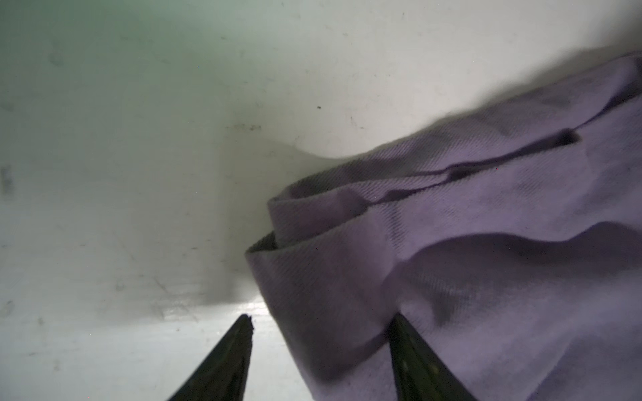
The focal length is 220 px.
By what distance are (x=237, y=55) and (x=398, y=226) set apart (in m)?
0.099

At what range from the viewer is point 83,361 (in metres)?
0.096

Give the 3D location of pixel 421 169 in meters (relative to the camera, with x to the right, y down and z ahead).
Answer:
(0.048, -0.014, 0.107)

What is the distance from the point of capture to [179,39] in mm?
84

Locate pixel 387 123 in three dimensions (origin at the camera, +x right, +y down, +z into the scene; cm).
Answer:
(3.3, -3.5, 11.0)

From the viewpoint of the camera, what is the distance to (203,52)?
8.7cm

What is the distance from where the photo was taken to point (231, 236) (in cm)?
10.3

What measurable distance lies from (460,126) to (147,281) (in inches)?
6.31

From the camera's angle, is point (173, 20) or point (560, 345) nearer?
point (173, 20)

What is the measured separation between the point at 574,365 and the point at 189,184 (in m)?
0.220

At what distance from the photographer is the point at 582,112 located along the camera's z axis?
0.379ft

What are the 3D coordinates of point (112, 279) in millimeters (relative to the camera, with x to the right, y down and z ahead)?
(-87, 31, 93)

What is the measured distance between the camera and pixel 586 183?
118mm

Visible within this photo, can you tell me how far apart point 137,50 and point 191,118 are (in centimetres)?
2.7

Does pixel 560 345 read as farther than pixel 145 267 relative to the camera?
Yes

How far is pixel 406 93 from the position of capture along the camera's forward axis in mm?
110

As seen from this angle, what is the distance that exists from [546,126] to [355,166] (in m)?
0.099

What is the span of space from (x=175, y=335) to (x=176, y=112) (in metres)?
0.093

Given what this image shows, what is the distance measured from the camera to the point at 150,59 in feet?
0.272

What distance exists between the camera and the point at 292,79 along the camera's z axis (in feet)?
0.317
